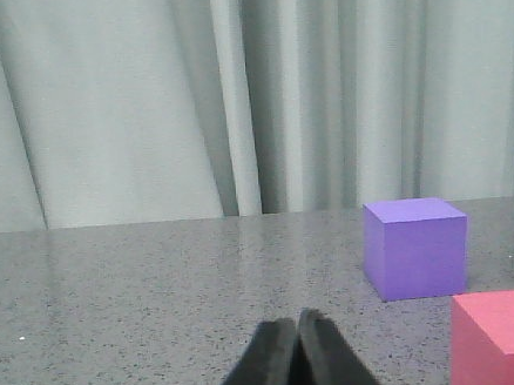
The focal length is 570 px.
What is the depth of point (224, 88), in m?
0.62
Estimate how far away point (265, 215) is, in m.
0.67
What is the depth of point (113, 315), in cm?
41.9
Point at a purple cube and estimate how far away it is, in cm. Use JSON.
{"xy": [414, 237], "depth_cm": 40.6}
